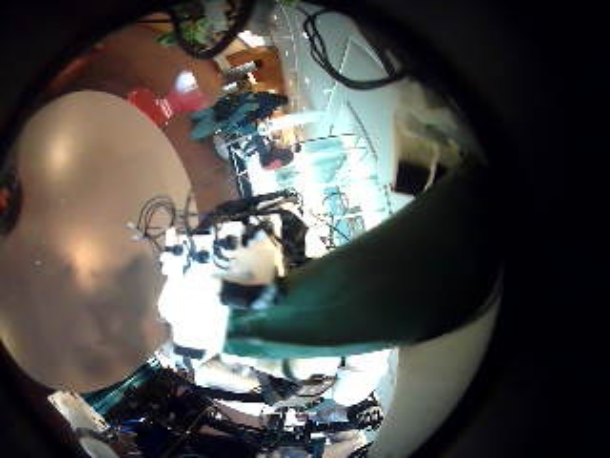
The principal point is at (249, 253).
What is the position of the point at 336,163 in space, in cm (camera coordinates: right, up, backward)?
(265.2, 275.7, -343.1)

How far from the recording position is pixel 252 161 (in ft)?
9.827

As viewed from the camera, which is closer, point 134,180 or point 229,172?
point 134,180

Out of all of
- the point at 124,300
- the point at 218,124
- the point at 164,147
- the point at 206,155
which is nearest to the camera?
the point at 124,300

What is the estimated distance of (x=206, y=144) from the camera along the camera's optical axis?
2097mm

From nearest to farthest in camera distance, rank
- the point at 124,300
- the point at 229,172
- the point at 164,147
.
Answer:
the point at 124,300 → the point at 164,147 → the point at 229,172

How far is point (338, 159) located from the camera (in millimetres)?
3323

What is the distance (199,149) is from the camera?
1.881 m

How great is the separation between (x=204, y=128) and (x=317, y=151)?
3.384m

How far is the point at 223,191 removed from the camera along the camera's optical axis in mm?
2451

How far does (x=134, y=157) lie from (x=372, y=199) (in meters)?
4.977

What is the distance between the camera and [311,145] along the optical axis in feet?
11.034

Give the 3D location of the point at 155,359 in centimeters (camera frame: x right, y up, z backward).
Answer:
(-33.9, -38.4, -38.0)

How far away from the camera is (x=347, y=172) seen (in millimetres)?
3215

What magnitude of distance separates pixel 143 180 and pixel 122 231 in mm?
195

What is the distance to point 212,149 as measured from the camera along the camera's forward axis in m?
2.265

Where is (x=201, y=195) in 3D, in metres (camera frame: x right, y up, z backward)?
(-0.658, 0.806, -1.830)

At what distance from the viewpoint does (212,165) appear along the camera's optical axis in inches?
86.96

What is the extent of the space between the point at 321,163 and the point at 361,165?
1.214m

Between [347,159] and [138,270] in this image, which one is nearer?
[138,270]

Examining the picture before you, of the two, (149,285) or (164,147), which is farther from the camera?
(164,147)

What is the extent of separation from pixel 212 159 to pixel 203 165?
1.416 feet

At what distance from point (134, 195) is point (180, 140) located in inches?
73.35
